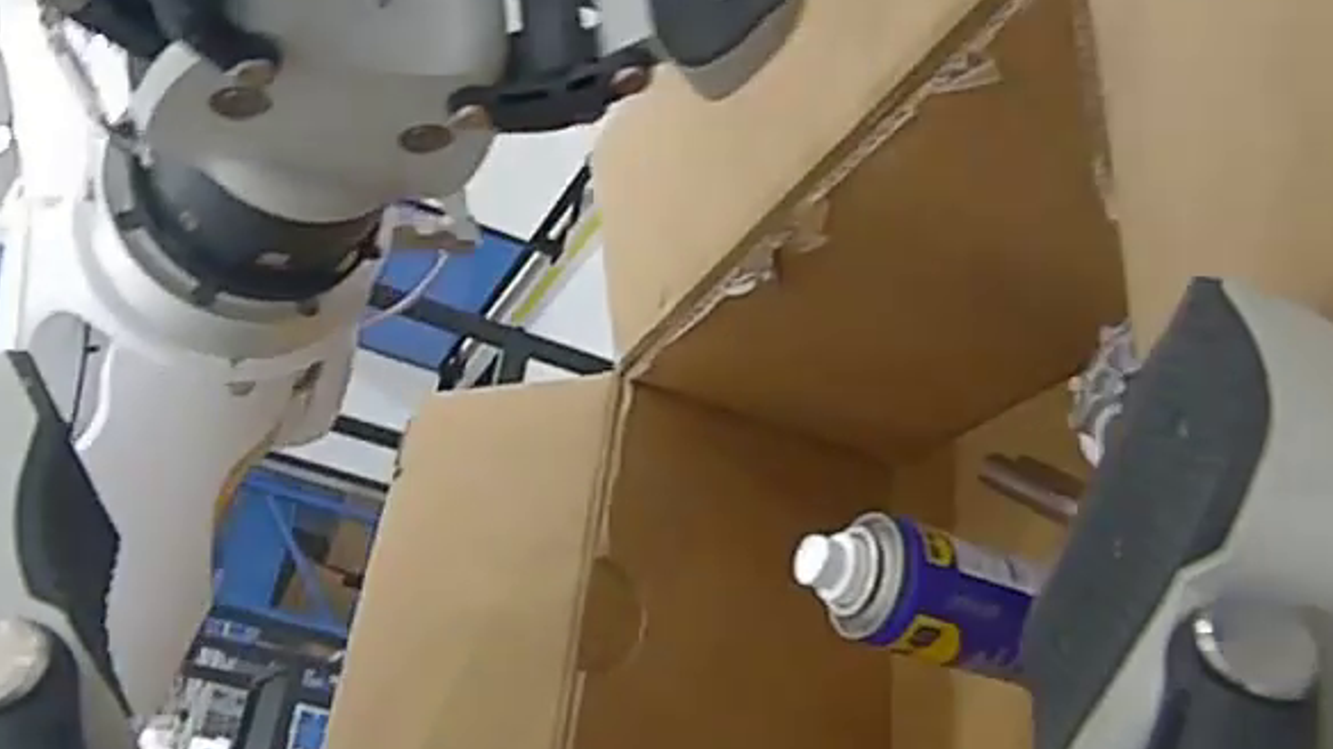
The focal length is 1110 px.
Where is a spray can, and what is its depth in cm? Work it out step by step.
Location: (905, 588)
Endpoints: (894, 651), (930, 528)
Size in pixels = sqrt((930 - 894)**2 + (651 - 528)**2) = 128 px
Actual size ~ 4.1 cm
Distance = focal length * actual size / size in pixels = 1110 * 4.1 / 128 = 35.6 cm
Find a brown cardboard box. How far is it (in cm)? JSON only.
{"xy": [1014, 117], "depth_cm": 33.9}
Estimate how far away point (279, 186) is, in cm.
22.5
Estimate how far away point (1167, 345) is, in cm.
9.6
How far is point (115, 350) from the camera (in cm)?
26.3
